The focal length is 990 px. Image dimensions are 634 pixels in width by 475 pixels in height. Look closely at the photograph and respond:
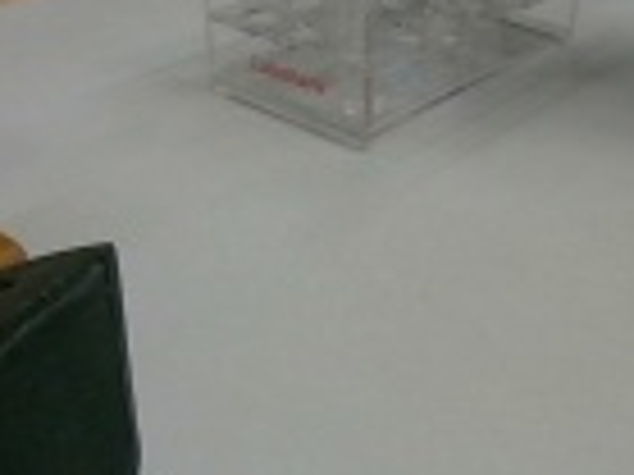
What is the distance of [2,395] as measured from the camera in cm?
7.7

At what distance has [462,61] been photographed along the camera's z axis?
0.436 meters

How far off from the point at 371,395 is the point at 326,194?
104 millimetres

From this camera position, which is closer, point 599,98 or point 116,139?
point 116,139

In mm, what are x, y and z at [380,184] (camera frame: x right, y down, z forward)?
(23, -18, 350)

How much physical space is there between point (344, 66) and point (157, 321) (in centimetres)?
13.1

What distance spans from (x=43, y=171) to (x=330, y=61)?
0.105m

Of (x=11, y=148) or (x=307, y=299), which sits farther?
(x=11, y=148)

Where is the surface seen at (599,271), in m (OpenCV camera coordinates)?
(0.088, 0.011, 0.301)

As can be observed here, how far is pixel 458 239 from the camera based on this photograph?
12.52 inches

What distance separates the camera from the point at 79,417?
8.6 cm

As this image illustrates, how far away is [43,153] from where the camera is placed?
37.0 centimetres

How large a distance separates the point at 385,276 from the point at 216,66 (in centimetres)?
14.9

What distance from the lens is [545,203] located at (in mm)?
338

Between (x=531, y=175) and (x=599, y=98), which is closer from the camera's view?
(x=531, y=175)

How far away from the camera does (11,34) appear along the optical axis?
466 mm

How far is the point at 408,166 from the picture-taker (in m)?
0.360
